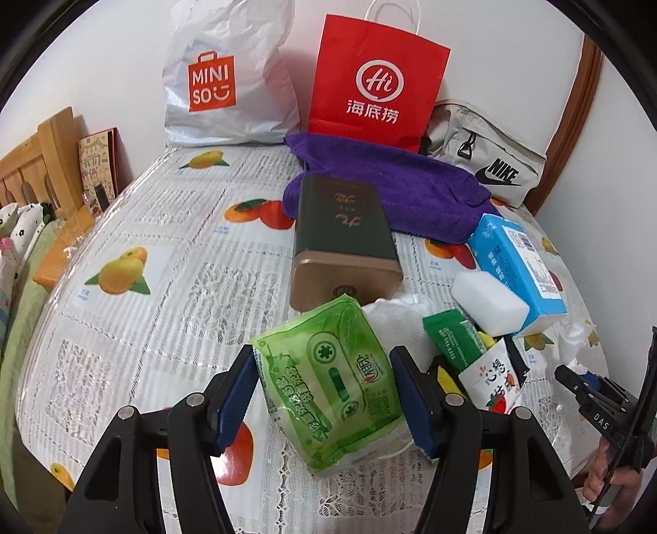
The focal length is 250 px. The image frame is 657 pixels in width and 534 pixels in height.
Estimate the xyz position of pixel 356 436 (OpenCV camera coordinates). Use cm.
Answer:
(1.3, 6.2, 9.1)

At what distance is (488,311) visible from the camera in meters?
0.193

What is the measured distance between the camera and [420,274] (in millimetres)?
264

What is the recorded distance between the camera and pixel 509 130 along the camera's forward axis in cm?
38.4

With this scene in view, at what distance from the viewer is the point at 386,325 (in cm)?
17.2

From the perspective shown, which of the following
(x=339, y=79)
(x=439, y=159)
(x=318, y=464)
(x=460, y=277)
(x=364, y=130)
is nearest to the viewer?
(x=318, y=464)

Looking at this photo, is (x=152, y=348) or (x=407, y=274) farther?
(x=407, y=274)

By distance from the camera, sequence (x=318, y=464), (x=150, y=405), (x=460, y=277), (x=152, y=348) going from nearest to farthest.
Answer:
1. (x=318, y=464)
2. (x=150, y=405)
3. (x=152, y=348)
4. (x=460, y=277)

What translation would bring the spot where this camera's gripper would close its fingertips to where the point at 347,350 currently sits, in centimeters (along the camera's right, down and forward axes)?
(1.0, -0.7, -2.7)

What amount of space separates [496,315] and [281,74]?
0.451 meters

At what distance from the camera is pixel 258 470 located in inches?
5.06

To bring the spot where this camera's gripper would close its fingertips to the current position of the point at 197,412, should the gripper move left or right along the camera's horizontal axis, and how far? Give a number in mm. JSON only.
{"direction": "left", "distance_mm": 40}

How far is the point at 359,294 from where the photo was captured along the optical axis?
192 millimetres

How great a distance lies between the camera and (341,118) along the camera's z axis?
0.395 meters

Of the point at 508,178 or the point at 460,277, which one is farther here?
the point at 508,178

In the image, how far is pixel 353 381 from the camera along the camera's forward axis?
0.322 feet

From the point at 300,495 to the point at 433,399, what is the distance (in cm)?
12.3

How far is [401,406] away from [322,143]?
0.407m

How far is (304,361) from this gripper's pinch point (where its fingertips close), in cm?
3.1

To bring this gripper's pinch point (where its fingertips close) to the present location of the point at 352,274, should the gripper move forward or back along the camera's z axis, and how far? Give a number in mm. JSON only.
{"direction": "forward", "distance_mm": 44}

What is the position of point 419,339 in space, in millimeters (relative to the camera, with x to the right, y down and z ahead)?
(73, 42, 180)

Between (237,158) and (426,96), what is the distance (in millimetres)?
357

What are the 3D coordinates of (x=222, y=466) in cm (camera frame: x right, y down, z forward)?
(-6.7, 11.9, 12.5)

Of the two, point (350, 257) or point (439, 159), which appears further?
point (439, 159)

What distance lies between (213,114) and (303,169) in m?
0.181

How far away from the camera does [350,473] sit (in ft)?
0.448

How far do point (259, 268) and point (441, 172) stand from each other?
415mm
